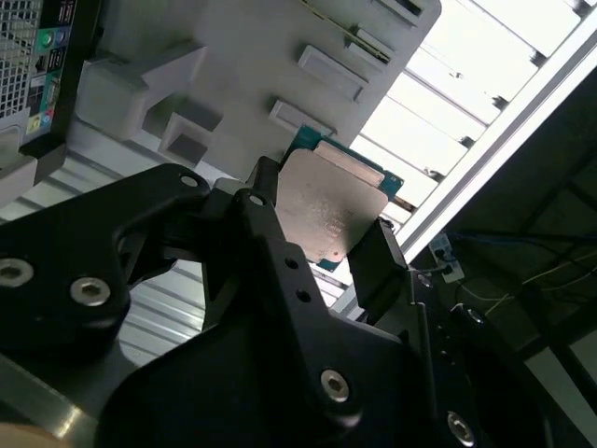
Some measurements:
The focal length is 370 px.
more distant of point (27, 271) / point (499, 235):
point (499, 235)
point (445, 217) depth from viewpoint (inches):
14
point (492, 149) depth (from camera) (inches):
13
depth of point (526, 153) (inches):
45
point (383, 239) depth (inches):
5
